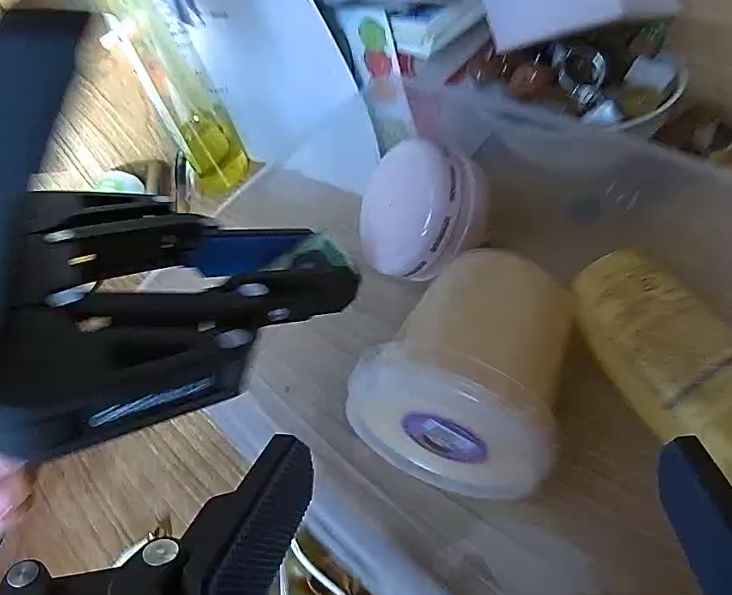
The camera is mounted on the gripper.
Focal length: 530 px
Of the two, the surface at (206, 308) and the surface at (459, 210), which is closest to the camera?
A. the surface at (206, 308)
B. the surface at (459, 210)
A
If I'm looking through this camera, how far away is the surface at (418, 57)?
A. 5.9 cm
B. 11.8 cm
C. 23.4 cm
C
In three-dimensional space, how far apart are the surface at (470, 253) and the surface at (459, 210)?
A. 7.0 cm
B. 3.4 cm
B
